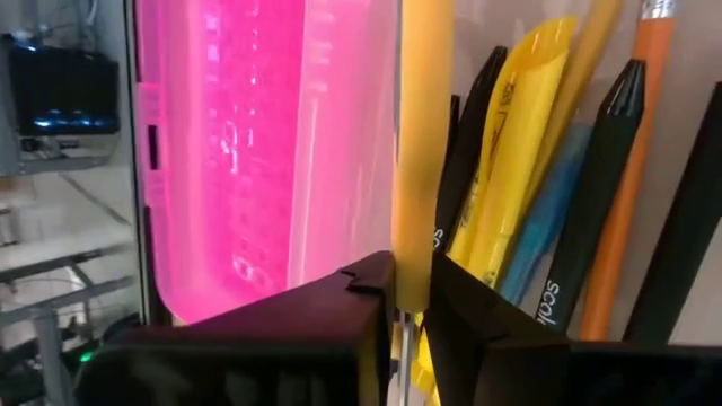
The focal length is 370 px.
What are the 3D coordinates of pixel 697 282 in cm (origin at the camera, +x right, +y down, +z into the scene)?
(9.2, 2.1, 10.0)

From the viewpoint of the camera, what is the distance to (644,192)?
104mm

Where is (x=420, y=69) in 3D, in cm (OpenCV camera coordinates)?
(1.2, -2.8, 7.5)

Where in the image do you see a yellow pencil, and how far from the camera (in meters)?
(424, 147), 0.080 meters

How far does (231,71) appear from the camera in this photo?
0.672 feet

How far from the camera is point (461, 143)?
0.129 m

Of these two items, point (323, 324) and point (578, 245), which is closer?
point (323, 324)

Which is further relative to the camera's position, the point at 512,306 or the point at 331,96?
the point at 331,96

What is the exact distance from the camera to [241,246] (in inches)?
9.00

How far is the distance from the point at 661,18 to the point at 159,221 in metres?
0.271

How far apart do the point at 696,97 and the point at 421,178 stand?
3.08 inches

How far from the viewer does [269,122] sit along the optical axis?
193 mm

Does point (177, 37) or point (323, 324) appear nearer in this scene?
point (323, 324)

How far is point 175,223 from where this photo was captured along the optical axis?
249mm

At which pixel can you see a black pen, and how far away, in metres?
[587,226], 0.108 metres

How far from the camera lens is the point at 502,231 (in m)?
0.118

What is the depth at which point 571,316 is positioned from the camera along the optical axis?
116 mm

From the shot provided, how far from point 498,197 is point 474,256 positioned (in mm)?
22

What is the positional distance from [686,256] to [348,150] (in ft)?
0.400
